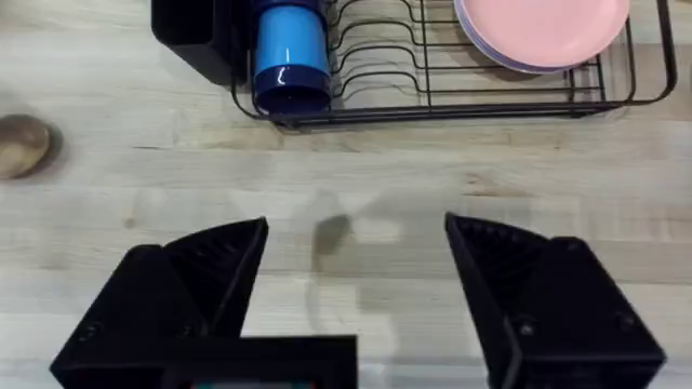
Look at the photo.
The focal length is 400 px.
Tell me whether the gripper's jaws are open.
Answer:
Yes, they are open.
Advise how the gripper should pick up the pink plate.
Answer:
Grip it gently by the rim.
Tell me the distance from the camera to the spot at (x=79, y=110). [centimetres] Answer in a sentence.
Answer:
Looking through the camera, the spot at (x=79, y=110) is about 44.6 centimetres away.
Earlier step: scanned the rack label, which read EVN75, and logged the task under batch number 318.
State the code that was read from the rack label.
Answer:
EVN75
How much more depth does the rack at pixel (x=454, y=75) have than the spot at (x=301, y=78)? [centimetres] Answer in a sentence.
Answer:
Seen from the camera, the rack at pixel (x=454, y=75) lies further off than the spot at (x=301, y=78) by about 9.1 centimetres.
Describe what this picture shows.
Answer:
A black two-fingered gripper is above a light wooden surface, with a black wire dish rack holding blue cups and a pink plate at the top and a round brown object at the left edge.
